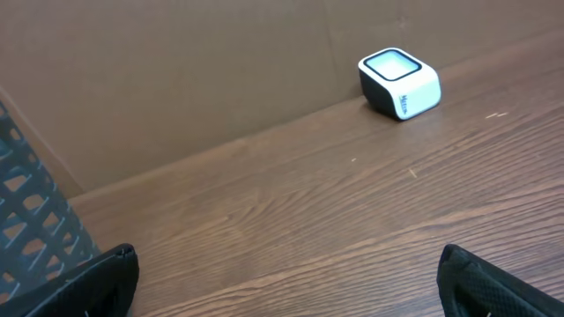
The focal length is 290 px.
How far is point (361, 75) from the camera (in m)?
0.516
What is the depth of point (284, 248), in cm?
32.7
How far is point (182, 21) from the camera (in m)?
0.536
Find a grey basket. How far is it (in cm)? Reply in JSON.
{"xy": [48, 246], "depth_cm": 21.5}
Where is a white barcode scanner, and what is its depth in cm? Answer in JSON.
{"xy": [400, 83], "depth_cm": 45.9}
